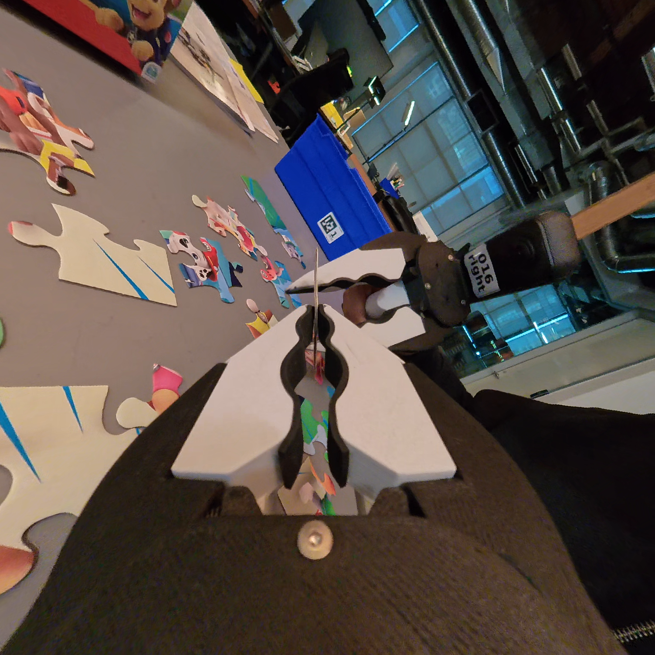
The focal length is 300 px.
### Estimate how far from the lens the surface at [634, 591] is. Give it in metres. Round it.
0.19

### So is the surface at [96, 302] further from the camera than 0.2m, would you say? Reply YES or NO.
NO

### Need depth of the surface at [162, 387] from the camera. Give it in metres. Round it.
0.14

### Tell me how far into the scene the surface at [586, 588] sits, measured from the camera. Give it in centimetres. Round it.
21

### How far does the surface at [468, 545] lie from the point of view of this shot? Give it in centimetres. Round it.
5

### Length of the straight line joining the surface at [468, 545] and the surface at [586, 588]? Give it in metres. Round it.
0.27

